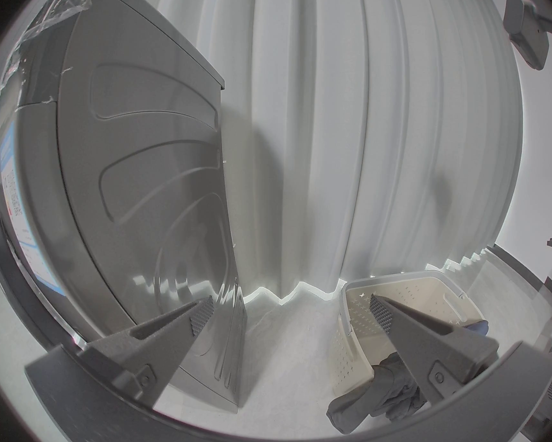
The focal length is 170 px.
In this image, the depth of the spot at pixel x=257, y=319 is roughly 66.2 cm.
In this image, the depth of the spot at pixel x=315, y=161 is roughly 58.2 cm.
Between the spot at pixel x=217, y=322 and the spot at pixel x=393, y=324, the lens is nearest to the spot at pixel x=393, y=324.
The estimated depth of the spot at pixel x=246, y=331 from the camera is 60.9 cm.
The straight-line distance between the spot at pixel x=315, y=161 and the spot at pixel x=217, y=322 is 57.7 cm.
